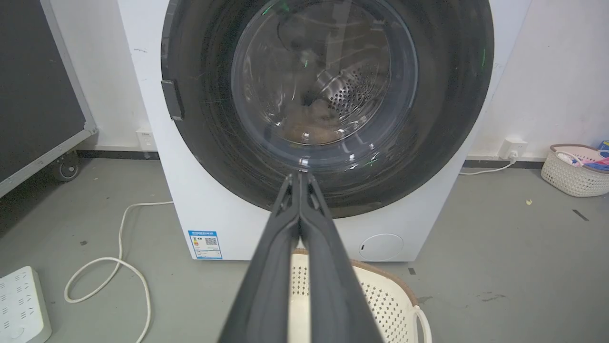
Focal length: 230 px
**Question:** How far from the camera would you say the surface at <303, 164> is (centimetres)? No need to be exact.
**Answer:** 48 centimeters.

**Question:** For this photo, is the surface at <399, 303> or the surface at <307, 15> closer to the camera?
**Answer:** The surface at <307, 15>.

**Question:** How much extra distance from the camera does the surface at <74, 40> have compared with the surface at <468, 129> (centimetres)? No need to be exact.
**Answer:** 44 centimeters.

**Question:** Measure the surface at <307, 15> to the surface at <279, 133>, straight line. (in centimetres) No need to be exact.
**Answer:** 21 centimeters.

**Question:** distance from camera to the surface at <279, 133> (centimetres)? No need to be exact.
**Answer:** 46 centimeters.

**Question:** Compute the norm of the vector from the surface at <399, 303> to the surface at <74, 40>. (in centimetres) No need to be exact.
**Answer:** 133 centimeters.

